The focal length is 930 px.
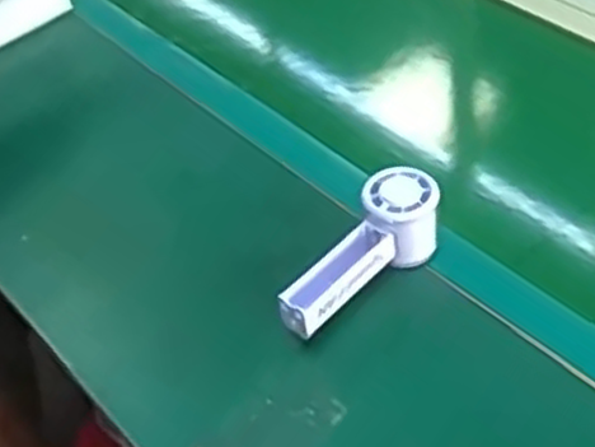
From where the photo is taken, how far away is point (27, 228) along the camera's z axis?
0.831 meters

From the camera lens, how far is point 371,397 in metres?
0.657

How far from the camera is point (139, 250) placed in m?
0.834

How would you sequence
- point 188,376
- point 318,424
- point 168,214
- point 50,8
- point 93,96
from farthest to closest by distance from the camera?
point 50,8 → point 93,96 → point 168,214 → point 188,376 → point 318,424

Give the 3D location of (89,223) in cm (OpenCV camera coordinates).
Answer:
(-18.3, -0.1, 85.5)

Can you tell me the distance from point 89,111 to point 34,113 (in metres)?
0.053

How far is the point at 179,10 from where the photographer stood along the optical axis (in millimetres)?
1111

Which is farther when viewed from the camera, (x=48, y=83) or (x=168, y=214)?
(x=48, y=83)

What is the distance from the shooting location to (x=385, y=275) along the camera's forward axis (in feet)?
2.410

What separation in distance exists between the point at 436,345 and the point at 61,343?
0.295 meters

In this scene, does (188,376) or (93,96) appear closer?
(188,376)

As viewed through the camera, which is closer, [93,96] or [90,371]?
[90,371]

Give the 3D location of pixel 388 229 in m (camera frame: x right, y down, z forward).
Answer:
(0.070, 0.005, 0.708)

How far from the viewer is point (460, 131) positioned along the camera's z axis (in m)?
1.908

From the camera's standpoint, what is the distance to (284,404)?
65.3 centimetres

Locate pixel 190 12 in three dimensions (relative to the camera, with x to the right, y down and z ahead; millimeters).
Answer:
(-125, -248, 1104)

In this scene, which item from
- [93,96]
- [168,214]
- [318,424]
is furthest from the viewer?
[93,96]

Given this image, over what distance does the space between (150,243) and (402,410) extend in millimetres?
290

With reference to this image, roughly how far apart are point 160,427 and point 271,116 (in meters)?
0.352

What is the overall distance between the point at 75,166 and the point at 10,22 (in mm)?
264

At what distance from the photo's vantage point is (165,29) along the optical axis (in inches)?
42.70

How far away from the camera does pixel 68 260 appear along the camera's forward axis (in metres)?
0.816

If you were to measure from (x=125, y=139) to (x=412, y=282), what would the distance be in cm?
35.7
